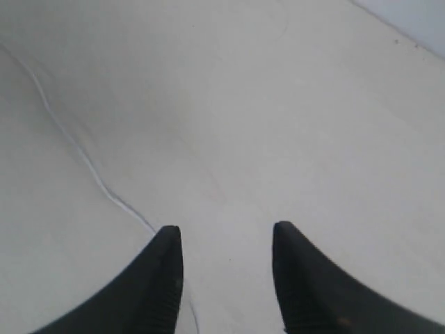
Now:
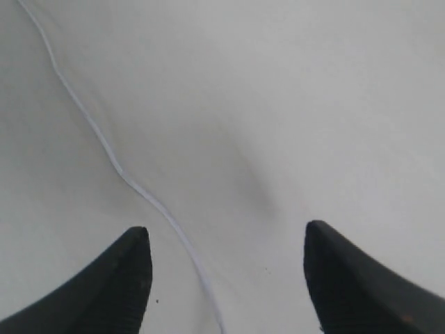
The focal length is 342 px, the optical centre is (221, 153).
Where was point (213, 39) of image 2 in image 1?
[181, 74]
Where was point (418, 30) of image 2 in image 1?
[350, 57]
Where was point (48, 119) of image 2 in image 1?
[44, 152]
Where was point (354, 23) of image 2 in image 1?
[298, 54]
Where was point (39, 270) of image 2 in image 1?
[44, 279]
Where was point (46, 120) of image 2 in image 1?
[42, 152]
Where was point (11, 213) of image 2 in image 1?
[17, 234]
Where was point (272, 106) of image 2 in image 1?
[233, 128]
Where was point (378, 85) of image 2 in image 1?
[319, 106]
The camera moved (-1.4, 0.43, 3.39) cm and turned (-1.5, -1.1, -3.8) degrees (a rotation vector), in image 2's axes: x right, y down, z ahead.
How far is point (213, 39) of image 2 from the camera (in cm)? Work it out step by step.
In image 1: (181, 74)
Lens distortion: small
With the camera's turn undone = (181, 74) rotated by (1.5, 1.1, 3.8) degrees = (193, 62)
Disparity in y = 62 - 39 = 23 px
Pixels from centre = 62 - 153 = -91 px
Depth = (focal length × move down - pixels from centre × move ahead) / disparity = (342 × 0.43 - (-91) × 3.39) / 23 = (147.06 - (-308.49)) / 23 = 455.55 / 23 = 19.8 cm
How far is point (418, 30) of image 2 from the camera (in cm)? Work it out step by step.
In image 1: (350, 57)
Lens distortion: small
With the camera's turn undone = (350, 57) rotated by (1.5, 1.1, 3.8) degrees = (365, 56)
Disparity in x = 365 - 418 = -53 px
Pixels from centre = 365 - 221 = 144 px
Depth = (focal length × move right - pixels from centre × move ahead) / disparity = (342 × (-1.4) - 144 × 3.39) / (-53) = (-478.8 - 488.16) / (-53) = -966.96 / (-53) = 18.2 cm
